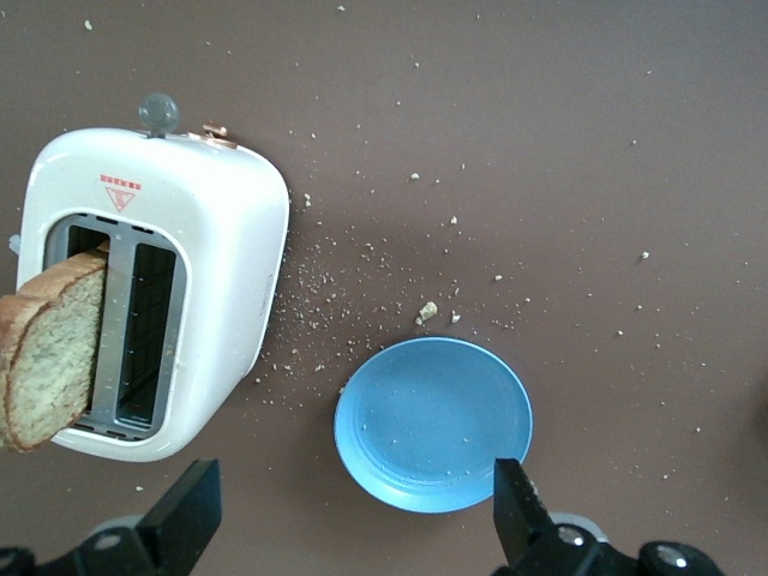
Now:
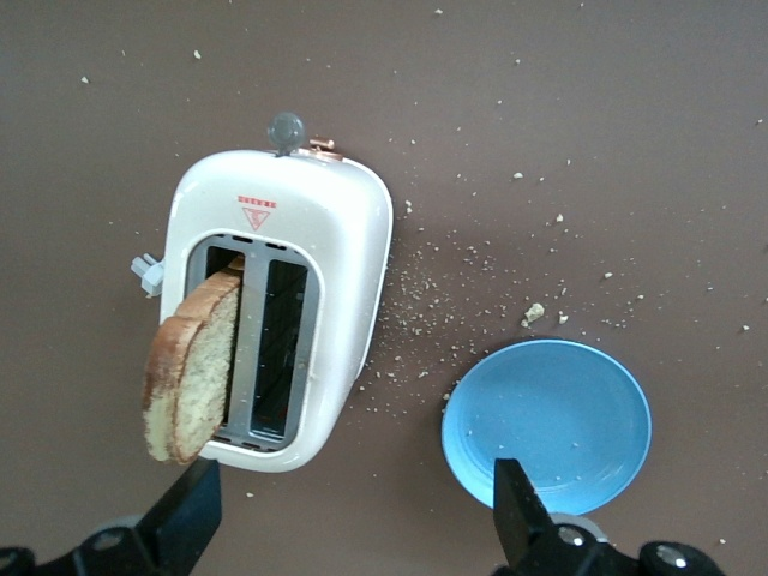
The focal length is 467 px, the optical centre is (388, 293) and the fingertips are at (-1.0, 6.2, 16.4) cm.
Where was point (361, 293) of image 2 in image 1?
[238, 282]
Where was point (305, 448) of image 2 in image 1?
[173, 437]
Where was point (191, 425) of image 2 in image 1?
[36, 410]
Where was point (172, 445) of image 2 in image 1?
[5, 431]
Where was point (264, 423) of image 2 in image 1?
[134, 411]
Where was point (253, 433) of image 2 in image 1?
[119, 421]
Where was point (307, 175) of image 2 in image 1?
[176, 158]
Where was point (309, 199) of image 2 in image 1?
[174, 183]
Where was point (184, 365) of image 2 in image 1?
[19, 346]
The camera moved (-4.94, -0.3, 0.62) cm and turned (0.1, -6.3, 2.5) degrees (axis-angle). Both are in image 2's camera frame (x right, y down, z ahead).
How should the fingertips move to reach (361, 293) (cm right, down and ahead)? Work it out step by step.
Same point in image 1: (238, 282)
Lens distortion: small
With the camera's turn undone = (238, 282) rotated by (-0.1, 6.3, -2.5) degrees = (293, 288)
Parallax in x = 293 - 361 = -68 px
Pixels from centre = 293 - 388 = -95 px
Depth = (focal length · move right - pixels from centre · move ahead) / parallax = (467 · (-4.94) - (-95) · 0.62) / (-68) = (-2306.98 - (-58.9)) / (-68) = -2248.08 / (-68) = 33.1 cm
Right of the camera = (x - centre x) · depth / focal length = (361 - 388) · 33.1 / 467 = -1.9 cm
Down from the camera = (y - centre y) · depth / focal length = (293 - 293) · 33.1 / 467 = 0.0 cm
From the fingertips = (right, down, depth) - fingertips = (-1.9, 0.0, 33.1) - (-1.0, 6.2, 16.4) = (-0.9, -6.2, 16.7) cm
Between the fingers? no
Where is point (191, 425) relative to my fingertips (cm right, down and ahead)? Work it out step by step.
Same point in image 1: (36, 410)
Lens distortion: small
With the camera's turn undone = (36, 410) rotated by (-0.1, 6.3, -2.5) degrees = (115, 416)
Parallax in x = 115 - 191 = -76 px
Pixels from centre = 115 - 388 = -273 px
Depth = (focal length · move right - pixels from centre · move ahead) / parallax = (467 · (-4.94) - (-273) · 0.62) / (-76) = (-2306.98 - (-169.26)) / (-76) = -2137.72 / (-76) = 28.1 cm
Right of the camera ≈ -12.0 cm
Down from the camera ≈ 8.1 cm
From the fingertips = (right, down, depth) - fingertips = (-12.0, 8.1, 28.1) - (-1.0, 6.2, 16.4) = (-11.0, 1.9, 11.7) cm
Between the fingers? no
